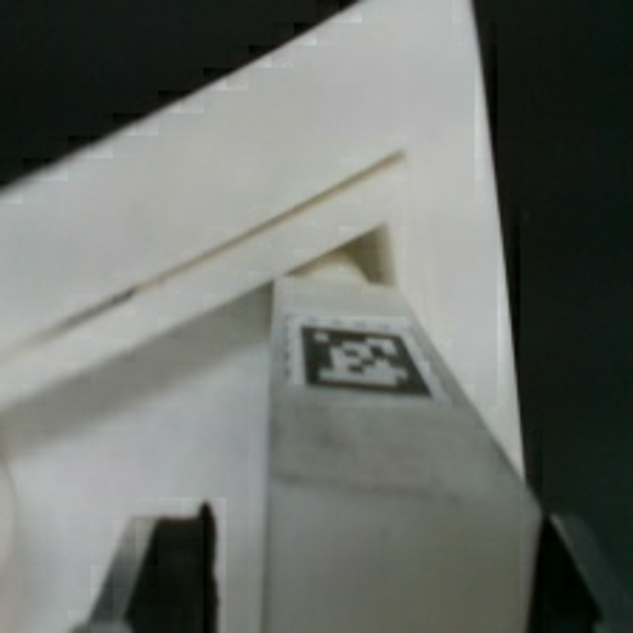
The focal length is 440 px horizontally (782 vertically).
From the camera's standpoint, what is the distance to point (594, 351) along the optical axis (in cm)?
14.8

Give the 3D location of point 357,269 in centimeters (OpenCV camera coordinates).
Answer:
(1.0, -0.6, 12.0)

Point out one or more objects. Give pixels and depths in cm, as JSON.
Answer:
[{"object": "leg", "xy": [363, 360], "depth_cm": 7.8}]

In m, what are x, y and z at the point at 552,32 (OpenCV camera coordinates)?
(0.069, -0.047, 0.134)

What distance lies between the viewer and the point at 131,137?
0.104m

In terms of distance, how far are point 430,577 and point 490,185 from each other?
0.073 meters

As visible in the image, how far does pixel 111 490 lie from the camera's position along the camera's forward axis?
141 mm

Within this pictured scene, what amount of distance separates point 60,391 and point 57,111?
4.6cm

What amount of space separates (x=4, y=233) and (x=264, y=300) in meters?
0.066

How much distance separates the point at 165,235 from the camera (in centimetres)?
10.7

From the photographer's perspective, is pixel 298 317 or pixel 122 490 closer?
pixel 298 317

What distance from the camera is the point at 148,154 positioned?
0.104 m

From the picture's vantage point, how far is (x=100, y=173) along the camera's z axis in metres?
0.104

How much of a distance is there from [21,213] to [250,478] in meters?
0.075

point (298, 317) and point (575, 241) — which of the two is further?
point (575, 241)

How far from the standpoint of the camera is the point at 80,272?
106 millimetres

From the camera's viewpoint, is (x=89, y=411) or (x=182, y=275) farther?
(x=89, y=411)

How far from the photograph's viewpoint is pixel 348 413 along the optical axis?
0.064m
